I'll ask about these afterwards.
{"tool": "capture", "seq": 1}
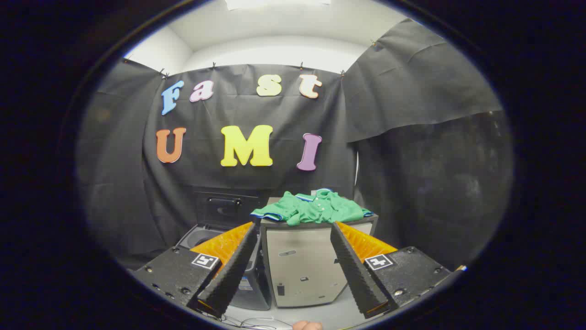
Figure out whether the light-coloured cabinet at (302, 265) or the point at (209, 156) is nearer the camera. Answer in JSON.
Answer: {"answer": "light-coloured cabinet at (302, 265)"}
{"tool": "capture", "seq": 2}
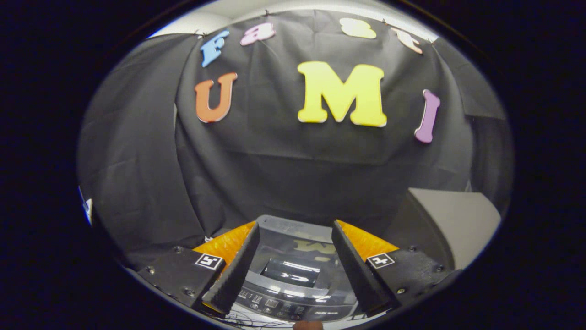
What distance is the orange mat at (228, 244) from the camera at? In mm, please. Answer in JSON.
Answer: {"answer_mm": 93}
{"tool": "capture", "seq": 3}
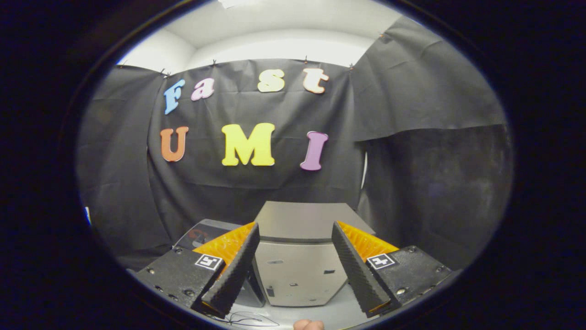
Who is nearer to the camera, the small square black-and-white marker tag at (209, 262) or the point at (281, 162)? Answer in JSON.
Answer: {"answer": "small square black-and-white marker tag at (209, 262)"}
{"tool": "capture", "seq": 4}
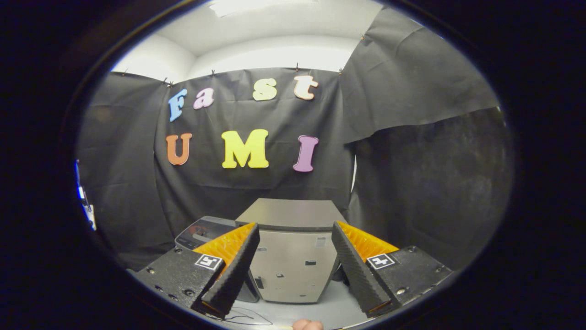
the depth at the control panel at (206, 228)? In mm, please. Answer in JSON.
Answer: {"answer_mm": 657}
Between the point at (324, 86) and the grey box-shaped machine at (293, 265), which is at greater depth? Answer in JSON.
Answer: {"answer": "point at (324, 86)"}
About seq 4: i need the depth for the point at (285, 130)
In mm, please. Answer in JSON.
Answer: {"answer_mm": 1060}
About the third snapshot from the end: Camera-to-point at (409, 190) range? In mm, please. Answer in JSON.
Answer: {"answer_mm": 284}
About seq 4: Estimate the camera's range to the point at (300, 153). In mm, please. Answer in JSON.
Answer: {"answer_mm": 1076}
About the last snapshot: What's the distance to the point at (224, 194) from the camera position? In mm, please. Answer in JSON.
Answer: {"answer_mm": 1068}
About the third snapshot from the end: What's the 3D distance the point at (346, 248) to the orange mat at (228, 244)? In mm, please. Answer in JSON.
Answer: {"answer_mm": 95}
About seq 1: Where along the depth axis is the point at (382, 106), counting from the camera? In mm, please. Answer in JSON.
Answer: {"answer_mm": 637}
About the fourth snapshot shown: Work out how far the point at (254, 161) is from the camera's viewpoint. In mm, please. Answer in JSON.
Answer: {"answer_mm": 1056}
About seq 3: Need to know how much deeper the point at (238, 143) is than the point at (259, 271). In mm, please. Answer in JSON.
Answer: {"answer_mm": 539}
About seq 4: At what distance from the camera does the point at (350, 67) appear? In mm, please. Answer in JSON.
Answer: {"answer_mm": 783}
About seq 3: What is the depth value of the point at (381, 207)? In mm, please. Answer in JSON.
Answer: {"answer_mm": 755}
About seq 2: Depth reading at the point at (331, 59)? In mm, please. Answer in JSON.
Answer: {"answer_mm": 464}
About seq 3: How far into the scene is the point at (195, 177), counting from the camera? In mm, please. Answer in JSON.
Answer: {"answer_mm": 934}
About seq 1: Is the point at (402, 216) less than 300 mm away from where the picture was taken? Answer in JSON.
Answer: {"answer": false}
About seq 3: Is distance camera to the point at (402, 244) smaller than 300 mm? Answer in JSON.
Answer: {"answer": false}
